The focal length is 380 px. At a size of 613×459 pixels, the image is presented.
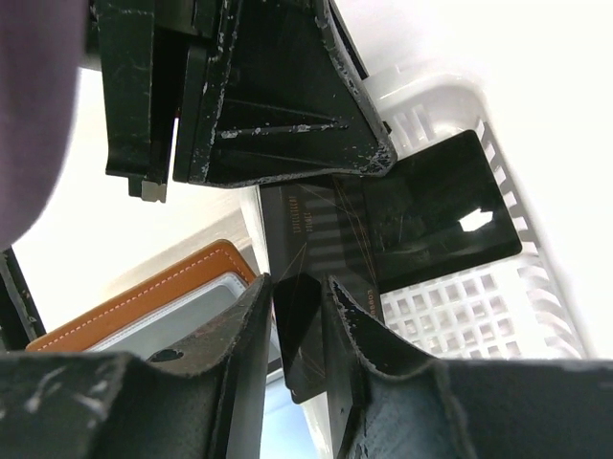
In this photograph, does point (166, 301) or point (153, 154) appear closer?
point (153, 154)

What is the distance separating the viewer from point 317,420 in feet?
0.55

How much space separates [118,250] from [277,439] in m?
0.13

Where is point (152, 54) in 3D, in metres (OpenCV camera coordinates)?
(-0.033, -0.038, 0.079)

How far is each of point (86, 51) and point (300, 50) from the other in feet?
0.16

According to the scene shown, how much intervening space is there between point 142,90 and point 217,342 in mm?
59

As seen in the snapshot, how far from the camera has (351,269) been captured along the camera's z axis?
152 millimetres

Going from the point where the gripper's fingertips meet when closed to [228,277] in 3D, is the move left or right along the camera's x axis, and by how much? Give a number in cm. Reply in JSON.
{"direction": "left", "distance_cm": 2.8}

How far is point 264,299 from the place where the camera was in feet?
0.39

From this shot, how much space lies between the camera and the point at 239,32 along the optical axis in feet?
0.29

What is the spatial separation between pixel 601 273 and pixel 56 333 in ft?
0.80

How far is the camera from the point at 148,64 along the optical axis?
8.0 cm

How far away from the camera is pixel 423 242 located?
15.8cm

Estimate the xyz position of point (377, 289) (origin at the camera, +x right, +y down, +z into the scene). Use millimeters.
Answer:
(30, 24, 160)

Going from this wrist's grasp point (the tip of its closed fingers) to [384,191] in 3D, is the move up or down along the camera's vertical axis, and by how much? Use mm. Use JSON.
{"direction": "up", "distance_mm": 38}

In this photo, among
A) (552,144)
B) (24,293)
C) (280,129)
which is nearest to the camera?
(280,129)

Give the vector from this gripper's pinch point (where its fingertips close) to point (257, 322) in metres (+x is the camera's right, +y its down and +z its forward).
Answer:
(-0.009, 0.003, -0.051)

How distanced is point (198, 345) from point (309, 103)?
7.7cm

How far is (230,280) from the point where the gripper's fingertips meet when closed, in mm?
28

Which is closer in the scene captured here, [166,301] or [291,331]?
[291,331]

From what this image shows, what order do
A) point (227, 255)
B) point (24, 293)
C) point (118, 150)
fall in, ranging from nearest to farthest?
point (118, 150)
point (227, 255)
point (24, 293)

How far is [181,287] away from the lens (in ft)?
0.50

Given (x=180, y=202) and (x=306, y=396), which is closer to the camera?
(x=306, y=396)

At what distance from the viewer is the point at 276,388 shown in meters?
0.18

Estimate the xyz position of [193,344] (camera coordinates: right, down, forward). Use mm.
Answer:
(-24, 24, 81)

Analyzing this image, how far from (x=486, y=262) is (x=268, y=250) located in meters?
0.09

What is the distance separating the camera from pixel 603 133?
6.68 inches
